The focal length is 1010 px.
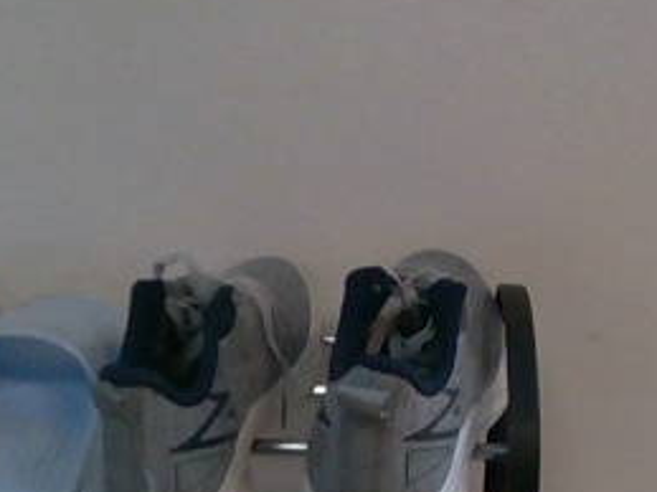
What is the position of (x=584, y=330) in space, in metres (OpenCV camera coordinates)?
(0.156, 0.052, 0.607)

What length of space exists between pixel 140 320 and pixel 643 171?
0.952 feet

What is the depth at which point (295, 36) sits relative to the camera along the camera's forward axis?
21.71 inches

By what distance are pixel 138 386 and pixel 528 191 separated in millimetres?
253

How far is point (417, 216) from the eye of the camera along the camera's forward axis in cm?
58.5

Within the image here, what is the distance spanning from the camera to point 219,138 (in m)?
0.58

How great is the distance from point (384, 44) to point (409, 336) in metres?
0.16

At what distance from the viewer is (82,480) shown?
19.98 inches

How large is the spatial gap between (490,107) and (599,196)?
0.267 ft

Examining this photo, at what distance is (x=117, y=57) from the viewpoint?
1.856 ft

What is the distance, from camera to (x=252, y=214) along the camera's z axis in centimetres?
59.4

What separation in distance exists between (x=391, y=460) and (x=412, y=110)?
207mm

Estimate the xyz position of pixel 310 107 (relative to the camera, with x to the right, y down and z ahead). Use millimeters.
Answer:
(-9, -74, 566)

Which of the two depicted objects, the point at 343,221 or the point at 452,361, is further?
the point at 343,221

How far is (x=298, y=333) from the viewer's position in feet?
1.81

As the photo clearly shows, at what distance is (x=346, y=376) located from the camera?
1.486 ft

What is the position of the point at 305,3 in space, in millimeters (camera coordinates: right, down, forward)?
(-11, -124, 544)

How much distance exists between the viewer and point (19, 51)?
1.870ft

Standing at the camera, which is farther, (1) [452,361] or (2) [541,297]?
(2) [541,297]

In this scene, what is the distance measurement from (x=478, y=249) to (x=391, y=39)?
0.13 meters
